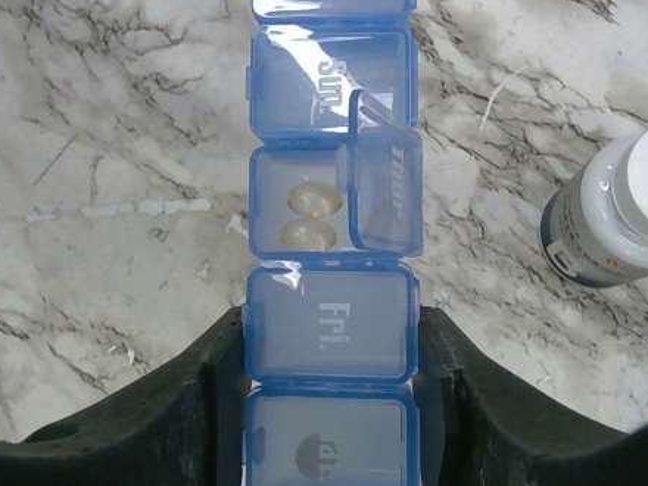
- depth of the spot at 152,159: 28.6cm
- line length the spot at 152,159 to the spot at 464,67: 15.9cm
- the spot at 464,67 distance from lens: 28.0cm
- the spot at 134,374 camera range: 26.6cm
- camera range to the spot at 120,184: 28.5cm
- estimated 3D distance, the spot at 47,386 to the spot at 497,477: 25.4cm
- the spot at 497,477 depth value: 6.4cm
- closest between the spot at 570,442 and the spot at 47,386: the spot at 570,442
